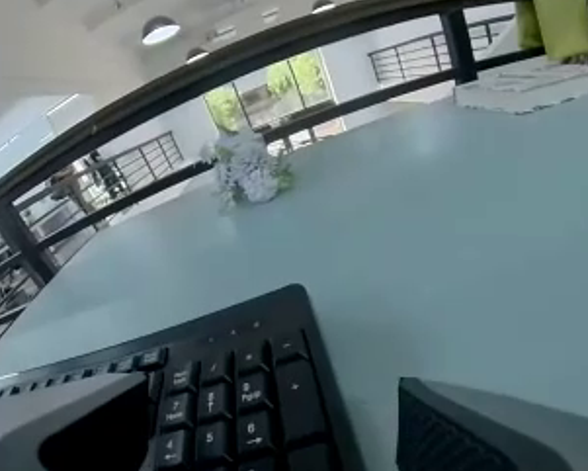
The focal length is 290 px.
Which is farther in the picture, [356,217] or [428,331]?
[356,217]

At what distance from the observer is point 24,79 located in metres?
2.419

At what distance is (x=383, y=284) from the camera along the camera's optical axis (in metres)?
0.179

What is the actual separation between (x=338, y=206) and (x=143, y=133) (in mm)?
6071

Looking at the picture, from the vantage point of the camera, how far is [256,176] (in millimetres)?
366

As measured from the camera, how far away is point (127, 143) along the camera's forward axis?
468.4cm

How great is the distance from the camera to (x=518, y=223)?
7.04 inches

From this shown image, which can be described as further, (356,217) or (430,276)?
(356,217)

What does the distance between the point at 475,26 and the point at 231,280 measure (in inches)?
196.86

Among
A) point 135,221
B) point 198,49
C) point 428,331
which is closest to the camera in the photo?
point 428,331

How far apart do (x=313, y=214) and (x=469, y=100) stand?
386 millimetres

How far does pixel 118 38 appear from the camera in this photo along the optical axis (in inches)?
152.20

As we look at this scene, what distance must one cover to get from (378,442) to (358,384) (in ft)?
0.097

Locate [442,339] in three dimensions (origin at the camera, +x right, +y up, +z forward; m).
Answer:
(0.072, -0.050, 0.131)

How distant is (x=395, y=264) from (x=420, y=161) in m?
0.188

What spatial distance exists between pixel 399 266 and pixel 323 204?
5.59 inches

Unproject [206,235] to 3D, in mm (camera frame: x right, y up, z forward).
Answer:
(-107, 0, 348)

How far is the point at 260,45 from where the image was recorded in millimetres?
584

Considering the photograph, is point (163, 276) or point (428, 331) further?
point (163, 276)

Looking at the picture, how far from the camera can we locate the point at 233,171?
38.2 cm

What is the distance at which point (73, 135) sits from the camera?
58.7 cm

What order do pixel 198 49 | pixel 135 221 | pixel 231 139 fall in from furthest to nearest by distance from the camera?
1. pixel 198 49
2. pixel 135 221
3. pixel 231 139

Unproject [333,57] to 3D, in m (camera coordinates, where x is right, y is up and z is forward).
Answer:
(0.890, 3.841, 5.819)
